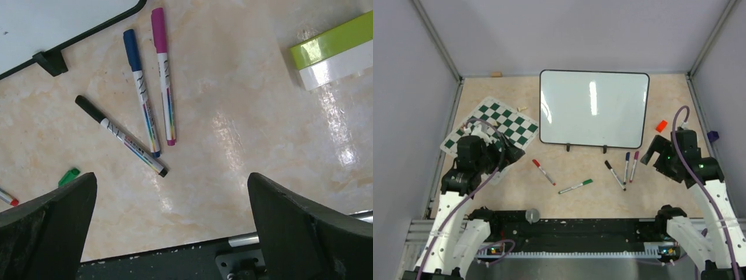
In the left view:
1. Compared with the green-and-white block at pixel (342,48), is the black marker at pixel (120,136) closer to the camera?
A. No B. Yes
A
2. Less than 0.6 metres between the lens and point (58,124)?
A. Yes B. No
A
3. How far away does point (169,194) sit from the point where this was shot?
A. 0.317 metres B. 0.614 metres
A
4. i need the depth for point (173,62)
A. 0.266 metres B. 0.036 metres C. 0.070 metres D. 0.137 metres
A
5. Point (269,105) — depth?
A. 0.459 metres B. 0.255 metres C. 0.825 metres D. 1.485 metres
B
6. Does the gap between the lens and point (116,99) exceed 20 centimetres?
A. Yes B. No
A
